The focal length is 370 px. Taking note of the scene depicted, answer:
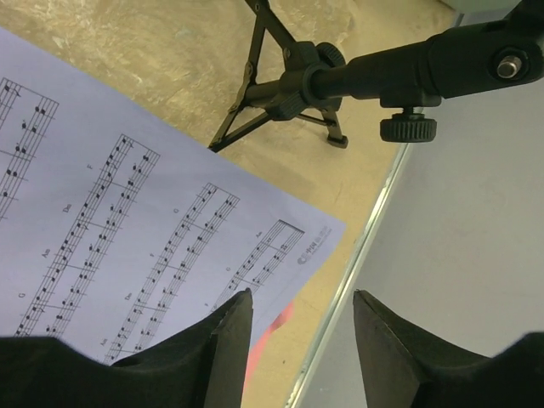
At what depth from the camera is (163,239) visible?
0.769 feet

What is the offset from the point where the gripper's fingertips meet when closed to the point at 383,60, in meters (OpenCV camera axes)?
(0.031, -0.094, -0.005)

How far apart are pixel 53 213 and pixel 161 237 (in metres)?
0.058

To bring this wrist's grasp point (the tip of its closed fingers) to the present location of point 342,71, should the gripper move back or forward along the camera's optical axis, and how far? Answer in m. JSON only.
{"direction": "forward", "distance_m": 0.019}

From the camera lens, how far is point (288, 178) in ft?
0.985

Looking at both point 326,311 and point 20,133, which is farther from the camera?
point 326,311

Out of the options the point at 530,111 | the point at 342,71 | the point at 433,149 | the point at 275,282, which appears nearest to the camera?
the point at 342,71

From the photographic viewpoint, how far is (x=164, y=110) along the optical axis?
24.2 cm

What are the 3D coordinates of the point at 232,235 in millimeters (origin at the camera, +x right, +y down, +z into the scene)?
(-25, 20, 246)

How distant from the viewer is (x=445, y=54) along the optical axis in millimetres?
115

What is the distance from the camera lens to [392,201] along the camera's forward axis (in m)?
0.402

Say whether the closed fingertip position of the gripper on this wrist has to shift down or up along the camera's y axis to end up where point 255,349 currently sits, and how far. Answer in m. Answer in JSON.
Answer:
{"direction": "down", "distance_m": 0.083}

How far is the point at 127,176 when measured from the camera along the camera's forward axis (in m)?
0.210

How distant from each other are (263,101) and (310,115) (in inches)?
3.28

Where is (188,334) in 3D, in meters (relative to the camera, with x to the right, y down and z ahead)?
(-0.021, 0.033, 0.094)

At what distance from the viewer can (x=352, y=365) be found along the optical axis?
0.352 meters

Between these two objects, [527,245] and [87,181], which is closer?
[87,181]

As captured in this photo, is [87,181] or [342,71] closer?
[342,71]

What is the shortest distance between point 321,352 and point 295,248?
0.162m

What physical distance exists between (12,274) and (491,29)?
0.784ft

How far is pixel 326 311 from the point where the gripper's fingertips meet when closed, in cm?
22.7

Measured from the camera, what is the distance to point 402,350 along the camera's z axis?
75 mm

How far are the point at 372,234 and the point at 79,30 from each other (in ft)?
0.981

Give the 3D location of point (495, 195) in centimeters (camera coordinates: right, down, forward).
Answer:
(20.7, -0.8, 32.2)

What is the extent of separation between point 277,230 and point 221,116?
89 millimetres

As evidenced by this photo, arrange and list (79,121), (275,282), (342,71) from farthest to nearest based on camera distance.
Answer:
1. (275,282)
2. (79,121)
3. (342,71)

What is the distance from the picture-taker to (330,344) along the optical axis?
0.371 meters
